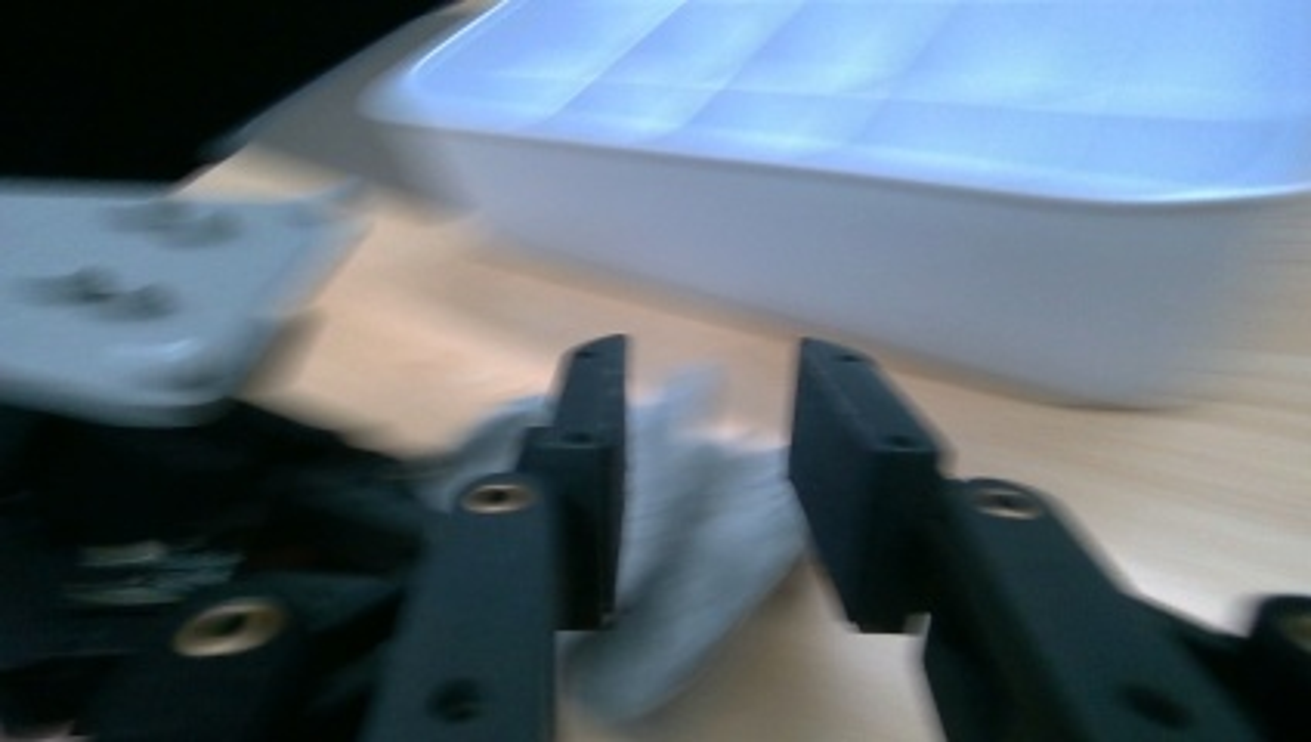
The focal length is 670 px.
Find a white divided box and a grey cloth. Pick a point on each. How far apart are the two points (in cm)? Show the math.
White divided box: pixel (966, 180), depth ≈ 15.9 cm
Grey cloth: pixel (712, 514), depth ≈ 18.2 cm
Offset in the image plane ≈ 10.3 cm
Depth offset = 18.2 - 15.9 = 2.3 cm
Distance = √(offset in the image plane² + depth offset²) = √(10.3² + 2.3²) = 10.6 cm
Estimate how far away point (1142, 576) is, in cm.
16.0
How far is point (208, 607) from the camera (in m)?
0.06
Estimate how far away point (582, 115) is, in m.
0.34
